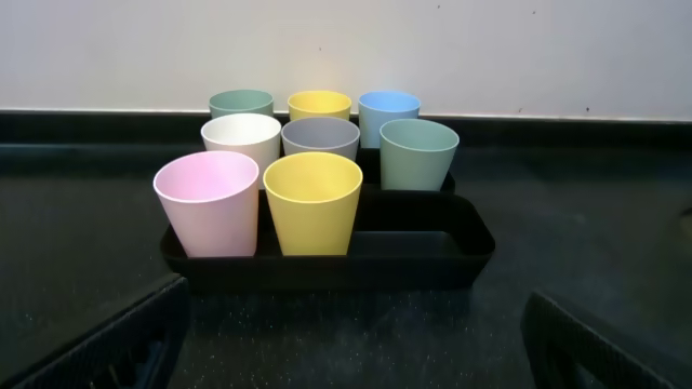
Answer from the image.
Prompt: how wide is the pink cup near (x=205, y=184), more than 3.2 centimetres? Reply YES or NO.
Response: YES

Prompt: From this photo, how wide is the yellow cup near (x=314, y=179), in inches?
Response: 2.4 inches

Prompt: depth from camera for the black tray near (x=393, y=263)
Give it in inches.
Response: 10.2 inches

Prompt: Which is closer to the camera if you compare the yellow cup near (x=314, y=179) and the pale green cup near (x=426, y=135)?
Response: the yellow cup

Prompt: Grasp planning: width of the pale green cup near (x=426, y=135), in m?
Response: 0.065 metres

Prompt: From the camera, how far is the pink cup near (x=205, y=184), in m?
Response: 0.277 metres

